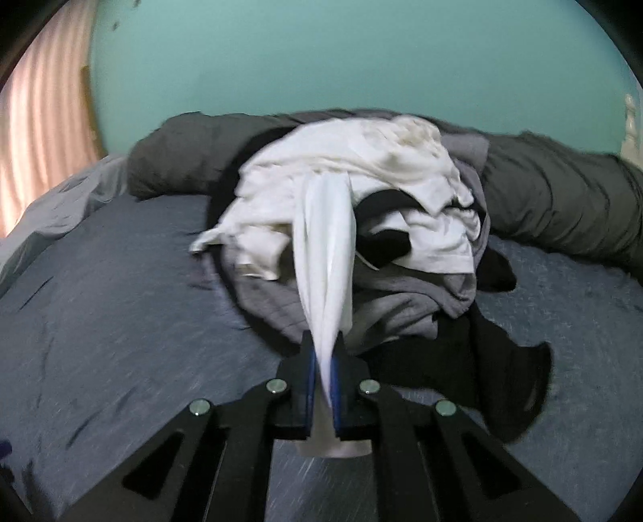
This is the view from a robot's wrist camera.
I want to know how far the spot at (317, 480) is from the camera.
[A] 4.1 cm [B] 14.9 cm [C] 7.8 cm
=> B
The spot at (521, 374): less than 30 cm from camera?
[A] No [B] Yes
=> B
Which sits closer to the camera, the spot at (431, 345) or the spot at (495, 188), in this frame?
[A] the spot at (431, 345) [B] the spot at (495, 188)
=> A
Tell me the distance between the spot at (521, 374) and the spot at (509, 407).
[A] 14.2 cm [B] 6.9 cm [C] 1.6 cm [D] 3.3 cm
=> D
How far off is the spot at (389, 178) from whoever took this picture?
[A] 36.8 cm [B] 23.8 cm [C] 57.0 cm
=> B
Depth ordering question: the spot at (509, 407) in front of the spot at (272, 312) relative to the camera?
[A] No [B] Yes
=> B
